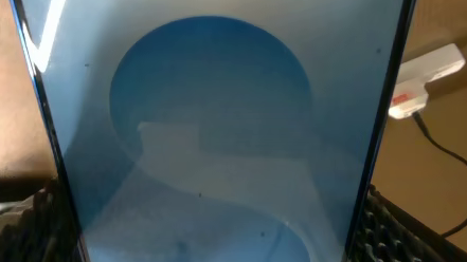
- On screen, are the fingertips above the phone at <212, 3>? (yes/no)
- no
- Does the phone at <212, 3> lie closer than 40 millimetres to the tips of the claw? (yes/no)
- no
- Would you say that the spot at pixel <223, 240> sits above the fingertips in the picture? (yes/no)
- no
